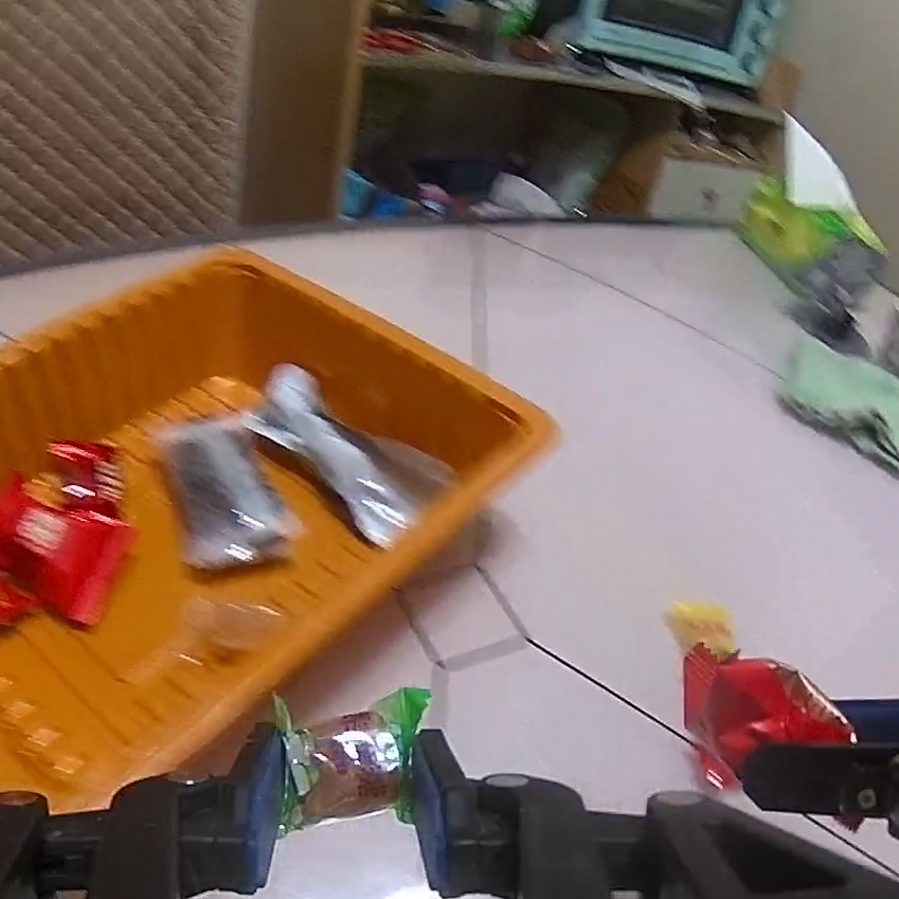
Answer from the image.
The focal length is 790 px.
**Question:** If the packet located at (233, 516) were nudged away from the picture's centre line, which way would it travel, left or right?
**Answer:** left

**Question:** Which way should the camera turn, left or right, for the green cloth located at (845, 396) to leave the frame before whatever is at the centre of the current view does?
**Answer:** left

